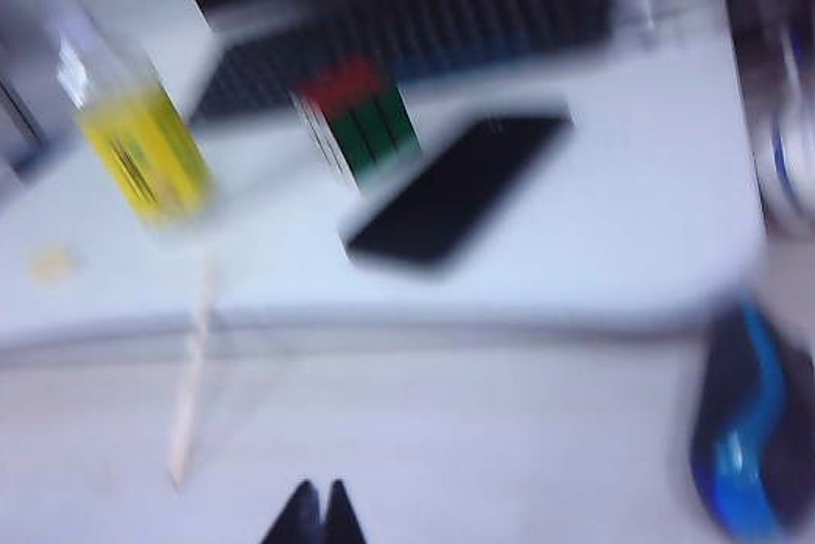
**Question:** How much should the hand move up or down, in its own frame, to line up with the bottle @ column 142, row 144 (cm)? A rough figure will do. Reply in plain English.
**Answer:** The gripper should go 8 cm down.

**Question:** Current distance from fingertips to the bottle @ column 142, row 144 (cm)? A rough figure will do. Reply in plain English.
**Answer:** Close to 42 cm.

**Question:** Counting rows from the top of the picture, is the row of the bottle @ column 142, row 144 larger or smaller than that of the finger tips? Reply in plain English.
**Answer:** The row number is smaller for the bottle @ column 142, row 144.

